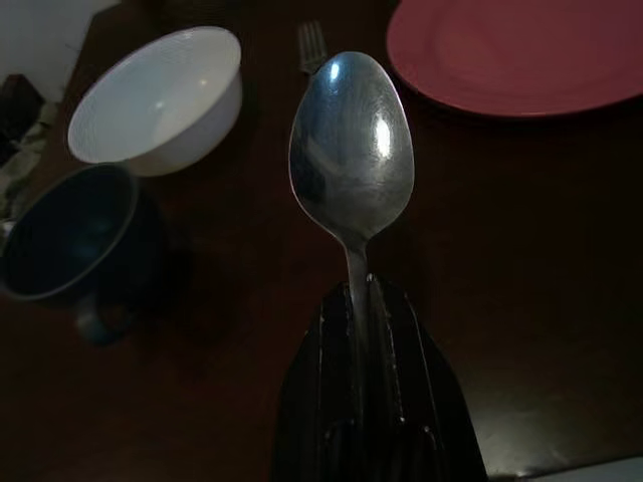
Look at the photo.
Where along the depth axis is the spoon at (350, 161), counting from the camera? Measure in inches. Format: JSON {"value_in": 4.7}
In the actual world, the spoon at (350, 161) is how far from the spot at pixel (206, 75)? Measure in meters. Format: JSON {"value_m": 0.288}
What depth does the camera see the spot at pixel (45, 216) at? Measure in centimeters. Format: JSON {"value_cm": 25.8}
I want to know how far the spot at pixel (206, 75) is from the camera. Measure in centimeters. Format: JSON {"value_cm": 35.7}
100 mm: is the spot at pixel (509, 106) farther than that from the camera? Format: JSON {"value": true}
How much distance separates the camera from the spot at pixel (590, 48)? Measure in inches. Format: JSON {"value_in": 9.5}
